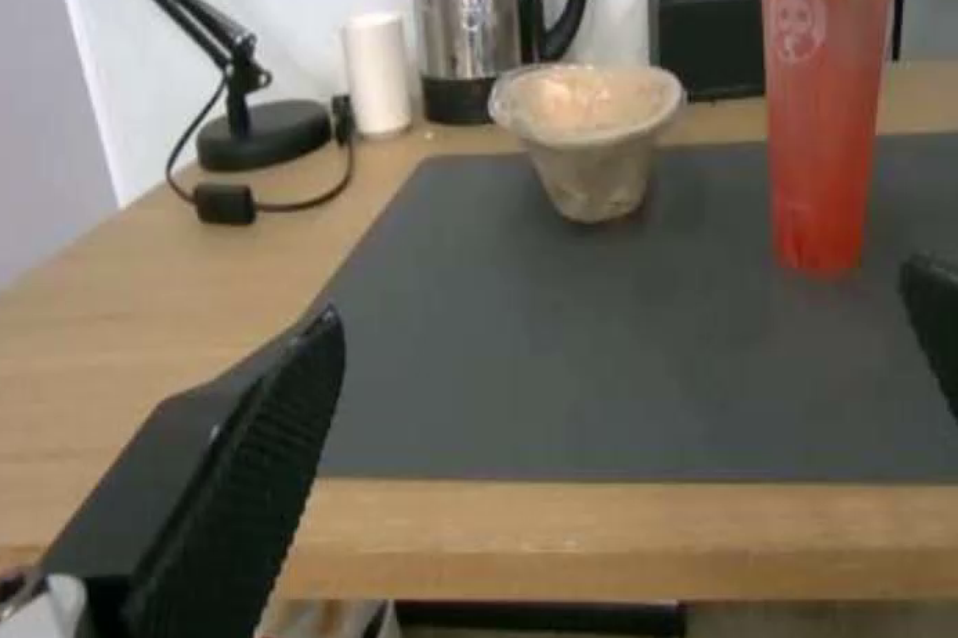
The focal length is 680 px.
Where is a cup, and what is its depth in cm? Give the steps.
Position in the image: (371, 36)
Endpoints: (348, 77), (407, 72)
Size in the image = √((407 - 348)² + (77 - 72)²) = 59 px
True size ≈ 6.3 cm
Depth = focal length · true size / size in the image = 680 · 6.3 / 59 = 72.6 cm
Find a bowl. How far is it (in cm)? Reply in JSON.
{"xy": [578, 160], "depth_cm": 45.2}
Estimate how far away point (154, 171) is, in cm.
98.0
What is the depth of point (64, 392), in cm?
36.9
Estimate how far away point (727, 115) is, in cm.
71.1
